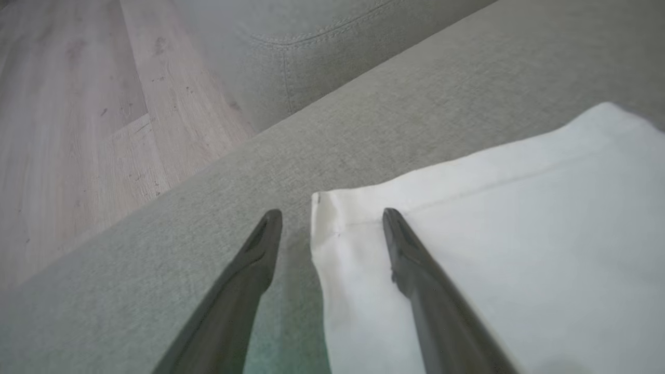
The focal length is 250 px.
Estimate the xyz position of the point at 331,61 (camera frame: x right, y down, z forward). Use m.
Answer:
(-0.001, -0.138, 0.253)

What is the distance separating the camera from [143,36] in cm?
102.0

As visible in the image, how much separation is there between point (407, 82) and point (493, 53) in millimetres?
48

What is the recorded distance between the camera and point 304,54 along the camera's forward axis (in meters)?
0.248

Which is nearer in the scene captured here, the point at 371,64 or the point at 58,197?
the point at 371,64

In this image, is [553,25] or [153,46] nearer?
[553,25]

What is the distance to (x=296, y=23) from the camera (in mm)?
247

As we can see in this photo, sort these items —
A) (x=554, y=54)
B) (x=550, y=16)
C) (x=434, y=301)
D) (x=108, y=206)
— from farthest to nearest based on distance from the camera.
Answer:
(x=108, y=206), (x=550, y=16), (x=554, y=54), (x=434, y=301)

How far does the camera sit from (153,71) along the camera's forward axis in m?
0.880

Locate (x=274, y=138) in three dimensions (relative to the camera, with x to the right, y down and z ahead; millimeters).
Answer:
(-37, -38, 162)

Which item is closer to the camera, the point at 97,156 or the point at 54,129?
the point at 97,156

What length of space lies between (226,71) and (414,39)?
24.3cm

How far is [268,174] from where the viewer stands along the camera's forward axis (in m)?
0.146

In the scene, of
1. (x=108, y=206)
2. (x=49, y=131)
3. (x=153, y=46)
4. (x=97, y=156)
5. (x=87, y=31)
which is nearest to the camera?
(x=108, y=206)

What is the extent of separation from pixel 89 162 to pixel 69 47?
92.6cm

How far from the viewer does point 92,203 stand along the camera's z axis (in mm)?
645

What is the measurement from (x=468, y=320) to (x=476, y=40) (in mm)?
168

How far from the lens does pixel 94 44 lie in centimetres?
108.7

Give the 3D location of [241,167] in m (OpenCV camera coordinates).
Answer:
(-0.055, -0.019, 0.154)

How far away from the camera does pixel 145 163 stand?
676 mm

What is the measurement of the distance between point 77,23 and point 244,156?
6.348 ft

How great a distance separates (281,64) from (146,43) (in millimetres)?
1121

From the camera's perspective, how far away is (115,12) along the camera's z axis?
1.210 metres
